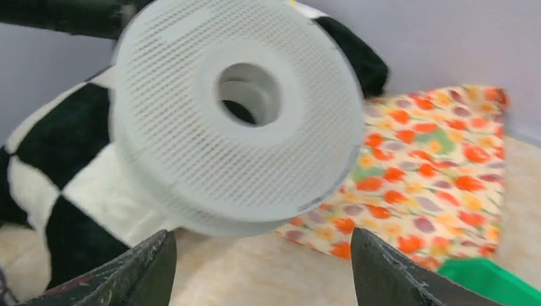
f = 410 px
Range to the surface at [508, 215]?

About 0.574 meters

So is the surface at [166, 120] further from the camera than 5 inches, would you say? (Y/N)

Y

